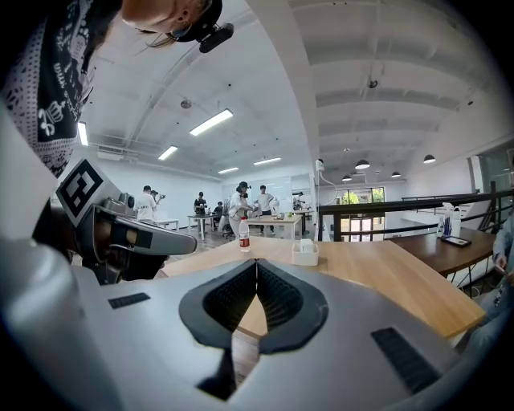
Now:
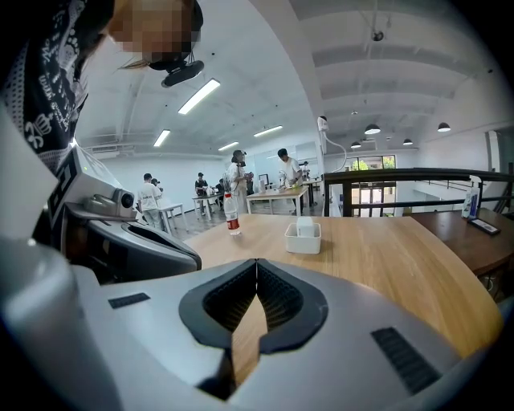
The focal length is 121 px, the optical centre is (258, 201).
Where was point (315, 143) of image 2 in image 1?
[309, 175]
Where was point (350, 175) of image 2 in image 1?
[340, 207]
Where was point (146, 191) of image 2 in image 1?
[143, 201]
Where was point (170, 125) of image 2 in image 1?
[179, 143]
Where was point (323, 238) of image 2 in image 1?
[319, 255]
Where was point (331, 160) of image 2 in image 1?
[323, 192]
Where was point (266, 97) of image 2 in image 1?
[269, 130]
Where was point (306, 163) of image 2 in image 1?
[300, 193]
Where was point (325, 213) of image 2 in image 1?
[319, 238]
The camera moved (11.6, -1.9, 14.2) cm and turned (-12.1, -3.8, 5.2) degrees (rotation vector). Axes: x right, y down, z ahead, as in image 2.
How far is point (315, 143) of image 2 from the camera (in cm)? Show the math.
Same point in image 1: (309, 175)
Lens distortion: too large to triangulate
Estimated depth ~ 432.2 cm
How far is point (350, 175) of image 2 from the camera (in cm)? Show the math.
Same point in image 1: (340, 207)
Lens distortion: too large to triangulate
Estimated depth ~ 67.0 cm
